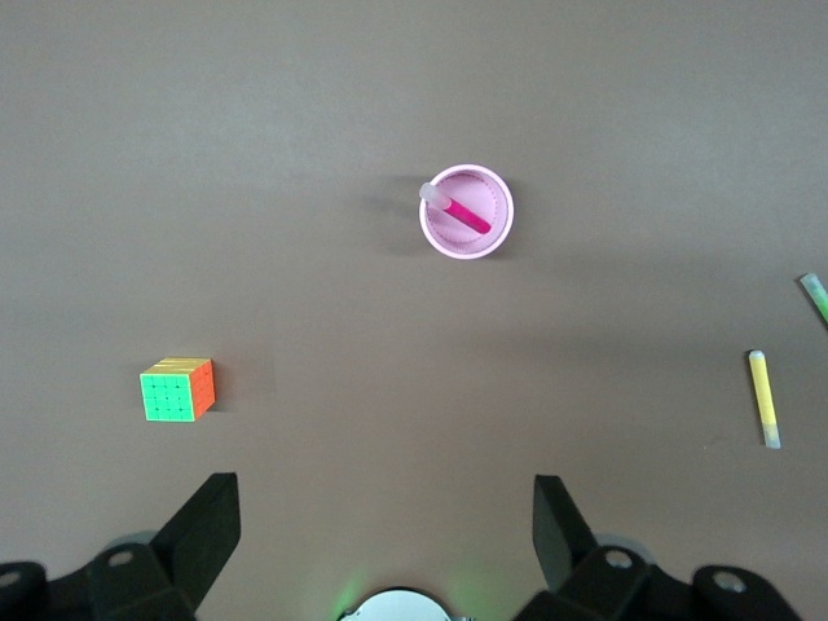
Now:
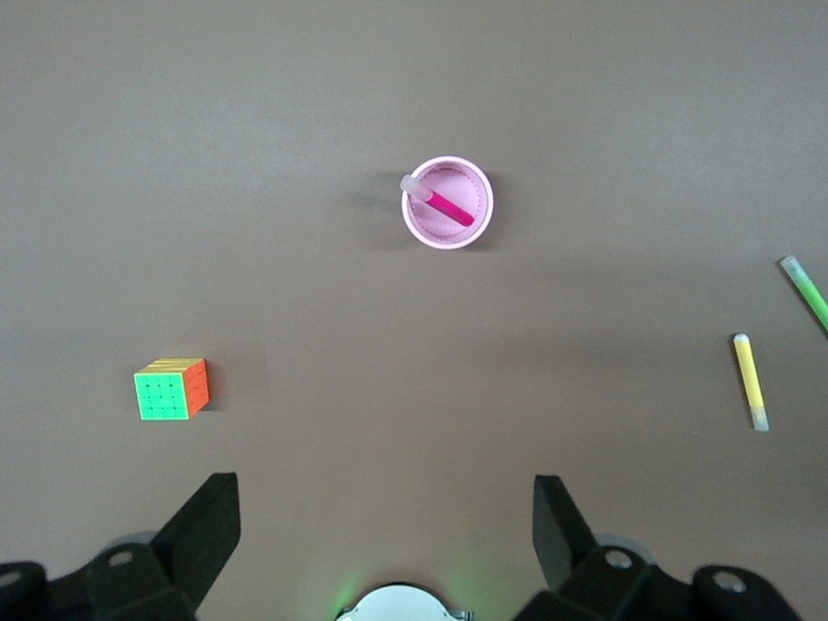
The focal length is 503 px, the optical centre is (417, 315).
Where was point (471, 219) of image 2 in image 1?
[489, 227]
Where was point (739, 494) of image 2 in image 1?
[747, 510]
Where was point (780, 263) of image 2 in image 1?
[800, 280]
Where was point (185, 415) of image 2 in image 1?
[191, 417]
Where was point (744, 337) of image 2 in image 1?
[760, 354]
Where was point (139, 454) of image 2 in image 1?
[142, 453]
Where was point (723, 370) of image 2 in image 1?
[737, 386]
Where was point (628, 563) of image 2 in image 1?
on the gripper
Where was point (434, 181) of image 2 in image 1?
[452, 188]
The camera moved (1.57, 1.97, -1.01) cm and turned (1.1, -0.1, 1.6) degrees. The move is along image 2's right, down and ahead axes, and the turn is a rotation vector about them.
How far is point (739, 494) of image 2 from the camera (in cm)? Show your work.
Same point in image 1: (747, 510)
Lens distortion: small
With the camera's turn undone = (747, 510) rotated by (-1.1, 0.1, -1.6) degrees = (756, 512)
Parallax in y = 512 - 494 = 18 px
Pixels from centre = 512 - 315 = 197 px
Depth = (focal length · move down - pixels from centre · move ahead) / parallax = (503 · 1.97 - 197 · (-1.01)) / 18 = (990.91 - (-198.97)) / 18 = 1189.88 / 18 = 66.1 cm
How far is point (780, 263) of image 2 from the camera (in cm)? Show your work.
Same point in image 1: (800, 280)
Lens distortion: small
With the camera's turn undone = (800, 280) rotated by (-1.1, 0.1, -1.6) degrees = (800, 279)
Parallax in x = 800 - 780 = 20 px
Pixels from centre = 800 - 417 = 383 px
Depth = (focal length · move right - pixels from centre · move ahead) / parallax = (503 · 1.57 - 383 · (-1.01)) / 20 = (789.71 - (-386.83)) / 20 = 1176.54 / 20 = 58.8 cm
